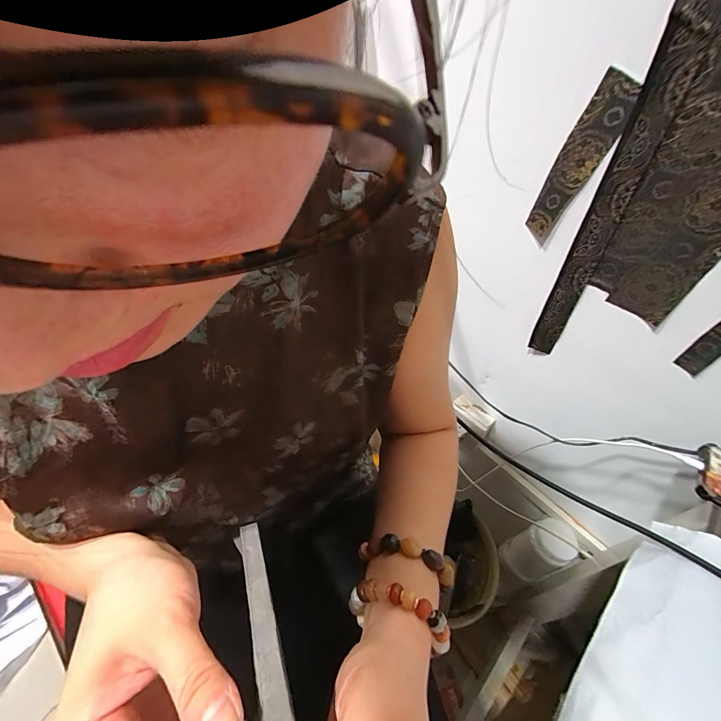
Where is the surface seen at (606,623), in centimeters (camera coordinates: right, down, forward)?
(21.4, 22.8, 28.5)

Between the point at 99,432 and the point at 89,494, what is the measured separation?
48 mm

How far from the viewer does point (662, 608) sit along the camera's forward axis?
0.932ft

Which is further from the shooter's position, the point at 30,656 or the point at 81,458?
the point at 30,656

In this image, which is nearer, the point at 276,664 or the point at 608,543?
the point at 276,664

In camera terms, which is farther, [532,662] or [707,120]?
[532,662]

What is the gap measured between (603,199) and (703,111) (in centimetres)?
10.1

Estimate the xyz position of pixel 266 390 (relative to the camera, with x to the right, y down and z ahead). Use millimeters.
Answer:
(-62, 20, 217)

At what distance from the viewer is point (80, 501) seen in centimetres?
20.7

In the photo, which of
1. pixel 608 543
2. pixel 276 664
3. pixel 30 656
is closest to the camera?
pixel 276 664

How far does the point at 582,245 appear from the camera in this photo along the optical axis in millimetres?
420

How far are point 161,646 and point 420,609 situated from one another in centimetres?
14.8

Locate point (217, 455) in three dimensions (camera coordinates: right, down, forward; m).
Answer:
(-0.102, 0.068, 0.234)

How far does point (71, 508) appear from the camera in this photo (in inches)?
8.06

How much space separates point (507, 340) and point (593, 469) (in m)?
0.26

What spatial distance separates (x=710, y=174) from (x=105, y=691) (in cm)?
60.8

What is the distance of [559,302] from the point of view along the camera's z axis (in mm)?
471

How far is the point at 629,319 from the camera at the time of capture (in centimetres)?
42.0

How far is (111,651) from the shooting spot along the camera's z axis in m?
0.16

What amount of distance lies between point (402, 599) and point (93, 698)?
16.3 cm

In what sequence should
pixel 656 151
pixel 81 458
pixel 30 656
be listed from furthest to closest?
pixel 30 656 → pixel 656 151 → pixel 81 458

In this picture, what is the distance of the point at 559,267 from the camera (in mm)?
450

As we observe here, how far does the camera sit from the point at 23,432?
0.595 ft
